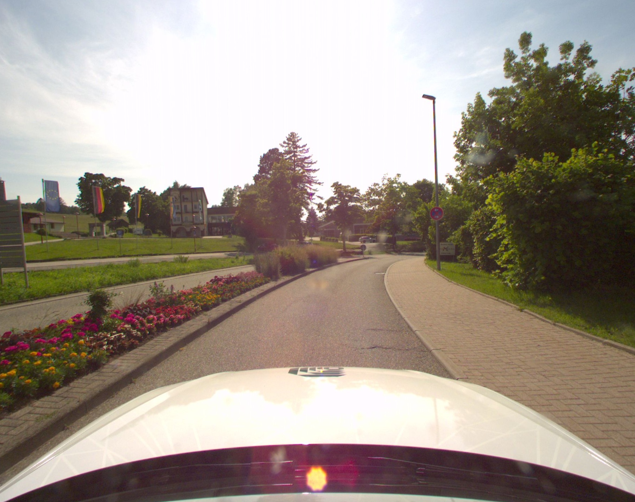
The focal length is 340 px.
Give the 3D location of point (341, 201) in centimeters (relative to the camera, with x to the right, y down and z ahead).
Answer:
(311, -658, 4520)

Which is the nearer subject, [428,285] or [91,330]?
[91,330]

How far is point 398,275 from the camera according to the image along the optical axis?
14.6 m

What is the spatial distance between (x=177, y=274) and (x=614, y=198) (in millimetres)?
15939

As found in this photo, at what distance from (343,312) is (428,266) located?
41.3 ft

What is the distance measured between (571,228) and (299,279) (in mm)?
9377

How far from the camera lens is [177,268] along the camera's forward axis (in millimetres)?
17780

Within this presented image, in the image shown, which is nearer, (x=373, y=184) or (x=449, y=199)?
(x=449, y=199)

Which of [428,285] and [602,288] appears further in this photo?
[428,285]

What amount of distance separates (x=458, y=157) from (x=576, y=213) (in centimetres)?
717

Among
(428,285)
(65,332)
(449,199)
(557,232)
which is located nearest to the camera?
(65,332)

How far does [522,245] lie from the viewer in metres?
7.20

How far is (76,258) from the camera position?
33145 millimetres

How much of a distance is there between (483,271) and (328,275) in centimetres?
646

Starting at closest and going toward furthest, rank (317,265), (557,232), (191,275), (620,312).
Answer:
(620,312) < (557,232) < (191,275) < (317,265)

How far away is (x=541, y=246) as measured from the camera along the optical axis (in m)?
7.23

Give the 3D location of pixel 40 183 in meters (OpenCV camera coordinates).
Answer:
(-26.93, -6.49, 32.17)

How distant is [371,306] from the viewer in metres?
8.10

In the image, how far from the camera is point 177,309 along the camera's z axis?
638 cm

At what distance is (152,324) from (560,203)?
7.99 metres

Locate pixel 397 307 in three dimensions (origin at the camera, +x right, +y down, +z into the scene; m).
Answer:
(1.79, 1.25, 7.71)

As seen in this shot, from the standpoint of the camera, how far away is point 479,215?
41.7 ft

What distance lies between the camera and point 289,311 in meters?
7.67
